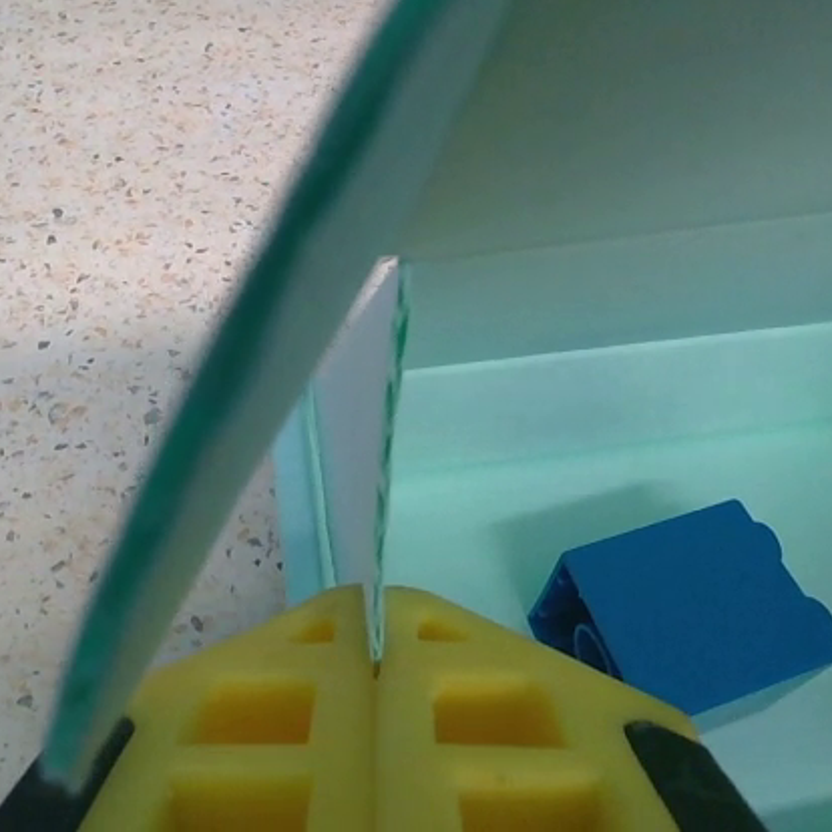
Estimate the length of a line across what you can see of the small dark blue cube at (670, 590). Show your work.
Real size ≈ 3.2 cm
Edges: (649, 525), (710, 708)
Size in pixels = √((710 - 649)² + (708 - 525)²) = 193 px
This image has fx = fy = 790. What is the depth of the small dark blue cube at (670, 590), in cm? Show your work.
Depth = focal length · real size / size in pixels = 790 · 3.2 / 193 = 13.1 cm
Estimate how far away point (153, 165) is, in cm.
25.5
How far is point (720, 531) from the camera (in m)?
0.144
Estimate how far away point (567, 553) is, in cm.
14.0
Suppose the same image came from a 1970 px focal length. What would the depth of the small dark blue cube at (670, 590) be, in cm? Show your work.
Depth = focal length · real size / size in pixels = 1970 · 3.2 / 193 = 32.7 cm
